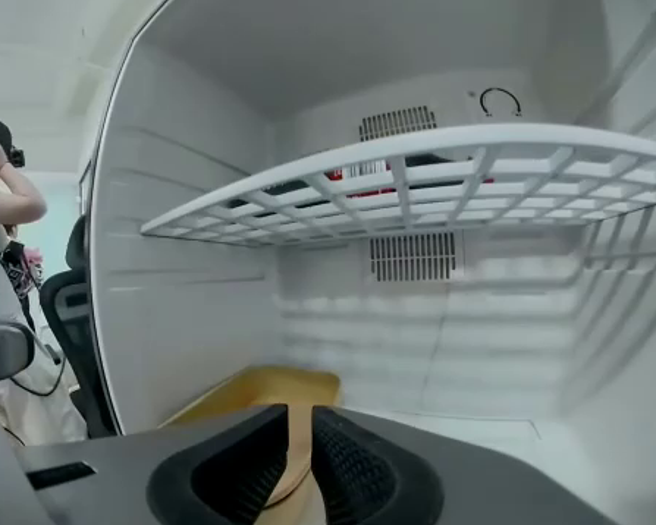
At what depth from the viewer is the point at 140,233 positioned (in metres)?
0.14

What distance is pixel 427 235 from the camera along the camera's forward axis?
0.739 ft

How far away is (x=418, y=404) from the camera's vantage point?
0.22 meters

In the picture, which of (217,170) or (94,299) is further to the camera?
(217,170)

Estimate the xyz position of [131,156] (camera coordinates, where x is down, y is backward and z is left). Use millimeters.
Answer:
(-92, -131, 149)

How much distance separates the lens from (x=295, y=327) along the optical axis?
0.28 m

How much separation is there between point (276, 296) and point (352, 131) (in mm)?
228

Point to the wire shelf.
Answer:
(445, 176)

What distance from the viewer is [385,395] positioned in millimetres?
235

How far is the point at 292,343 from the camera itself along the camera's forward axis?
0.28 metres

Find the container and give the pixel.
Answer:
(254, 390)

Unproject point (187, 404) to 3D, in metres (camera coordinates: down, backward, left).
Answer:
(0.128, -0.153, 0.129)

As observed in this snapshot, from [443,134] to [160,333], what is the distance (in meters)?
0.22

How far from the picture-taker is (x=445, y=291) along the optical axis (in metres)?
0.22

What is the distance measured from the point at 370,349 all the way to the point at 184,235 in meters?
0.23

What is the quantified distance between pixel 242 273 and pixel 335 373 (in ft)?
0.55

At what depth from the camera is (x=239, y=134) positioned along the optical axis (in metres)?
0.24

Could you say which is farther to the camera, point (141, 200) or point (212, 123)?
point (212, 123)
